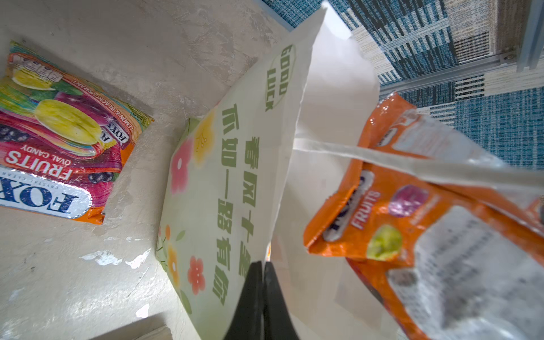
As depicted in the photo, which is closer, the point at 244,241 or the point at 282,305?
the point at 282,305

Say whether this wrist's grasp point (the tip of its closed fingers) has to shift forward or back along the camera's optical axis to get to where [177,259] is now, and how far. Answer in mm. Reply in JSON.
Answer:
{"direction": "forward", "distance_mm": 96}

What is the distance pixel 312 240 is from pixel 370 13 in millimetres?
565

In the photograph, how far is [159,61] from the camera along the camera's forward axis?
282 millimetres

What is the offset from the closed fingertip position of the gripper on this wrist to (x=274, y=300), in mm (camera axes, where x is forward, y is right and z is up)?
(-25, 6, 5)

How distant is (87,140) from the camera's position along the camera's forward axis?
0.671ft

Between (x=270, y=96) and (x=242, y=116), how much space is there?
0.082ft

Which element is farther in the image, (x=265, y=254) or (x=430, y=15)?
(x=430, y=15)

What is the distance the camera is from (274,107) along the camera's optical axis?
9.5cm

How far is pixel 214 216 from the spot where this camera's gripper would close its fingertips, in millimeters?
53

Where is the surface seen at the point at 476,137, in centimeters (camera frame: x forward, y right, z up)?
(56.3, 63.8, 7.4)

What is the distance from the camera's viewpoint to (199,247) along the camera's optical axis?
0.490 ft

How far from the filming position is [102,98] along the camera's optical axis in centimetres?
21.8

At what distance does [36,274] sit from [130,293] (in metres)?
0.10

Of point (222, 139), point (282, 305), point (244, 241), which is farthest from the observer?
point (222, 139)

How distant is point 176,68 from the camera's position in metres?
0.30

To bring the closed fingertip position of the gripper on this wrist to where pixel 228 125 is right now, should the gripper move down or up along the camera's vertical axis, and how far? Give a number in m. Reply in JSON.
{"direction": "up", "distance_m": 0.075}

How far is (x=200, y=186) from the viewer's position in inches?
6.27

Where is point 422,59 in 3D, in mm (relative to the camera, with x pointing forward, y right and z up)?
(585, 499, 303)

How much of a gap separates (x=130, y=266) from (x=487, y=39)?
907 millimetres

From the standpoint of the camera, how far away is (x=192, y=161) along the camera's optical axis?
0.18m

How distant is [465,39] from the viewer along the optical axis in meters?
0.50

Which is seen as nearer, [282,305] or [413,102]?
[282,305]

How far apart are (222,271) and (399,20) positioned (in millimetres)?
635

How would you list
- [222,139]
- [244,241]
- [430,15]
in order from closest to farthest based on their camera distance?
[244,241]
[222,139]
[430,15]

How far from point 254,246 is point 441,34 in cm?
71.2

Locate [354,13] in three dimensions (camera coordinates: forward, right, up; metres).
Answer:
(0.454, 0.222, 0.338)
